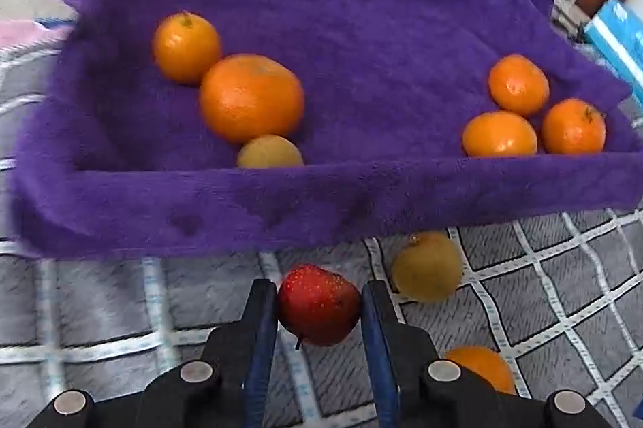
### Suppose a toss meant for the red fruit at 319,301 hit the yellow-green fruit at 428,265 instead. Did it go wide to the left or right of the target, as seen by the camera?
right

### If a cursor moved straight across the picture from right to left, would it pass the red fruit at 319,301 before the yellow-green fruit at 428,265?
no

